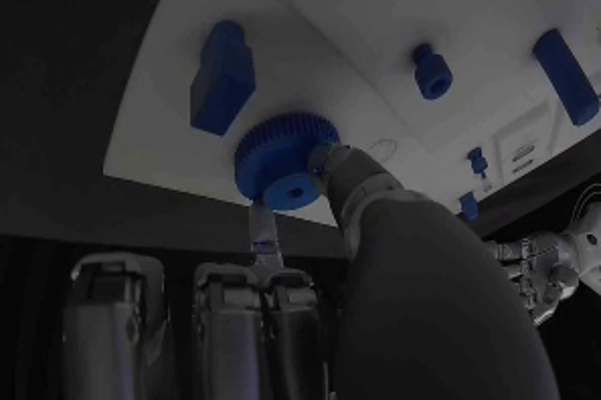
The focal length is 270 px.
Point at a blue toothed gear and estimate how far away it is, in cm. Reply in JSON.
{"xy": [274, 156], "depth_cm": 13.0}
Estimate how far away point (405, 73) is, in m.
0.102
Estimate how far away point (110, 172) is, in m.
0.113
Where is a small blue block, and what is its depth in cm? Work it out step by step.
Pixel: (223, 85)
Edge pixels: (208, 132), (240, 30)
Size in pixels = √((240 − 208)² + (132 − 30)²) = 107 px
Actual size ≈ 2.9 cm
Distance = focal length × actual size ÷ size in pixels = 270 × 2.9 ÷ 107 = 7.3 cm
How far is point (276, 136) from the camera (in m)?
0.122
